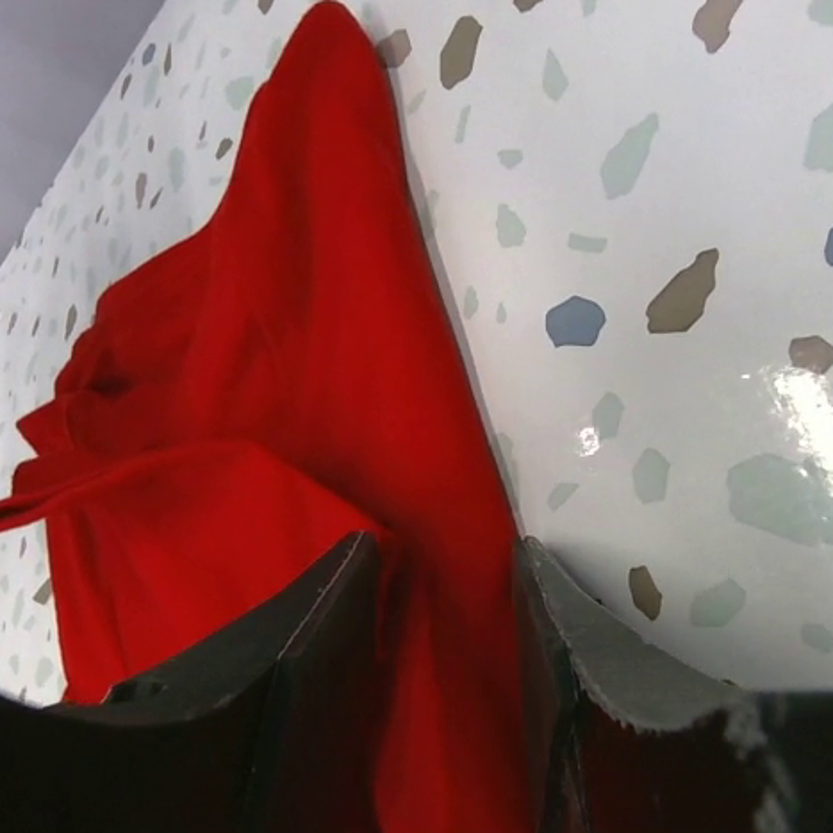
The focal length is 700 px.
**Report the distance the red cloth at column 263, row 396 lies ahead of the fingertips along the gripper's heading. No need to be exact.**
About 7 centimetres along the axis.

**What direction, left or right, puts the gripper in line with the red cloth?**
My answer: left.

